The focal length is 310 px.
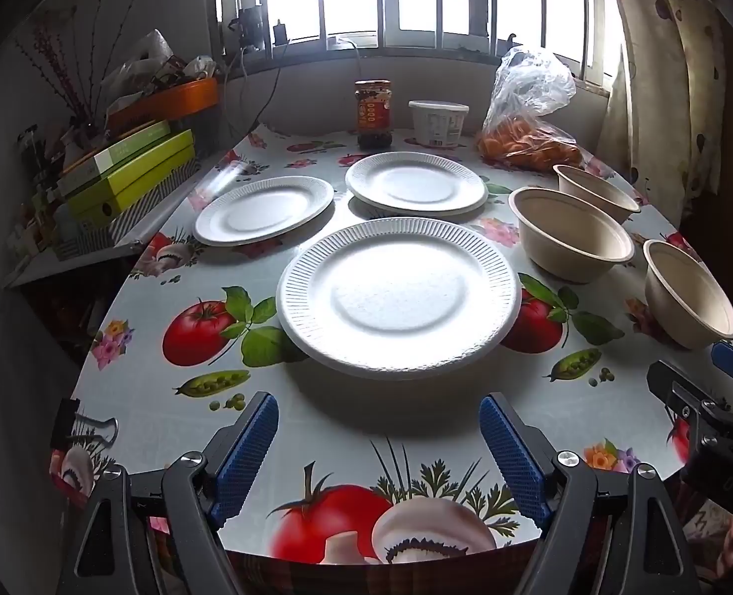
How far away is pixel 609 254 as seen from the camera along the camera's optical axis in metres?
0.23

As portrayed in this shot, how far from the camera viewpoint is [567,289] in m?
0.23

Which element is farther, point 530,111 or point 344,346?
point 530,111

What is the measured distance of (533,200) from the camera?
27.3 cm

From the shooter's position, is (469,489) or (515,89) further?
(515,89)

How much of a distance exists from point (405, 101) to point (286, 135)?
0.31m

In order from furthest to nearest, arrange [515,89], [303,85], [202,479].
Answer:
[303,85]
[515,89]
[202,479]

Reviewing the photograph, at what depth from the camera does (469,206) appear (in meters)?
0.32

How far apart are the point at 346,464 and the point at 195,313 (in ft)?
0.59

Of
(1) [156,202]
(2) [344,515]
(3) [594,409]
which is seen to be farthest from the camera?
(1) [156,202]

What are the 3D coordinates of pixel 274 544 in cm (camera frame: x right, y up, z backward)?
(-4.6, -11.7, -10.5)

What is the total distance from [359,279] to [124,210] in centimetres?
44.0

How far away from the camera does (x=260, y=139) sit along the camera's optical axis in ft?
1.90

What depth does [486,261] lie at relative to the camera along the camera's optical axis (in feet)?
0.74

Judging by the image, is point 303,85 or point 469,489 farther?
point 303,85

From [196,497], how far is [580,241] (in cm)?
36.1

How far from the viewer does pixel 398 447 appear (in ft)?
0.47

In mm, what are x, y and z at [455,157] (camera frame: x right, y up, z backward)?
(158, 254, -491)

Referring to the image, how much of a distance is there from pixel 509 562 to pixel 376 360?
133mm

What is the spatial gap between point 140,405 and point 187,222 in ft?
0.87

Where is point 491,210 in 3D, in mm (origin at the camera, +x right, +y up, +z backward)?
(147, 105, -331)

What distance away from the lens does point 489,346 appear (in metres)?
0.16

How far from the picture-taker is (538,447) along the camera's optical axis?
0.07 metres
